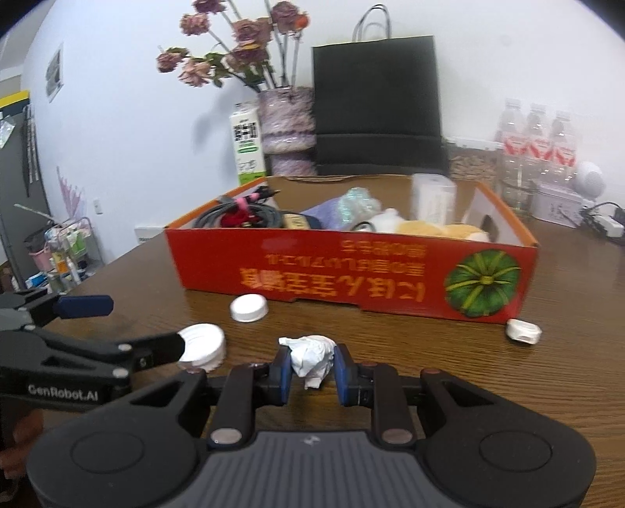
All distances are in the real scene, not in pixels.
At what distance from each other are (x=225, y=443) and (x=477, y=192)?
39.9 centimetres

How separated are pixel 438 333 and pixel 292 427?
0.127 m

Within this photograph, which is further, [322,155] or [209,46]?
[209,46]

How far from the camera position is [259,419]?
6.17 inches

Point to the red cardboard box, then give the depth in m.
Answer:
(352, 270), 0.216 m

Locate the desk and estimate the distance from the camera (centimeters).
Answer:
[547,391], 13.7 centimeters

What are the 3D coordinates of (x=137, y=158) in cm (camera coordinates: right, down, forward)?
(-71.8, -50.5, 95.0)

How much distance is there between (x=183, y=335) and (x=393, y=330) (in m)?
0.159

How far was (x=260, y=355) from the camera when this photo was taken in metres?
0.204

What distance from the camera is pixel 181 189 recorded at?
3.056ft

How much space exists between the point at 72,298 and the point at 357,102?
1.791ft

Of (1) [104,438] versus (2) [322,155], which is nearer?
(1) [104,438]

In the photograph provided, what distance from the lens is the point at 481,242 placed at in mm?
172

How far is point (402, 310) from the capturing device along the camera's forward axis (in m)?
0.223

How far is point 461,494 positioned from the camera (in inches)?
1.38

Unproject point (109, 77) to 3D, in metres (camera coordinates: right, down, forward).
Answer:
(-0.884, -0.890, 0.784)

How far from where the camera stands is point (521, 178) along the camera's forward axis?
16.08 inches

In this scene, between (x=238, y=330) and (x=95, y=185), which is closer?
(x=238, y=330)

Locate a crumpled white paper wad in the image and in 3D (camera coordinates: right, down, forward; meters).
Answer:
[311,358], at (-0.001, 0.035, 0.131)

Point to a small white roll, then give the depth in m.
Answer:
(524, 331), 0.170 m
